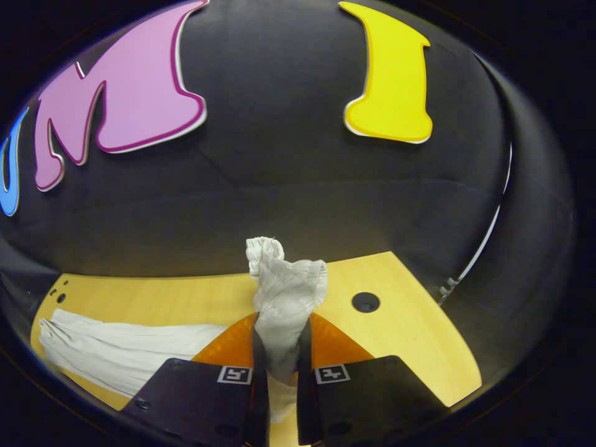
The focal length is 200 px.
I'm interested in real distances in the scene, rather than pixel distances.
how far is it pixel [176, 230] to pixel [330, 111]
29.3 cm
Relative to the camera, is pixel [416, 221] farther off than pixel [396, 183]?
Yes
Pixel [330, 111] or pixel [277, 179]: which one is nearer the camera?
Pixel [330, 111]
